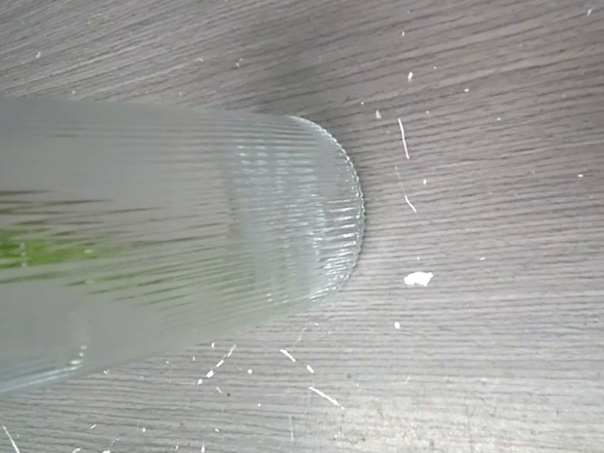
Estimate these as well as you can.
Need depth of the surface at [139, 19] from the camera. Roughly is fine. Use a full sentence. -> From the lens, the surface at [139, 19] is about 317 mm away.
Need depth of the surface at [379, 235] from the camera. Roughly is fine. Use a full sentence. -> From the lens, the surface at [379, 235] is about 234 mm away.
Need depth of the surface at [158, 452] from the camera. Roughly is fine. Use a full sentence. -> From the lens, the surface at [158, 452] is about 335 mm away.
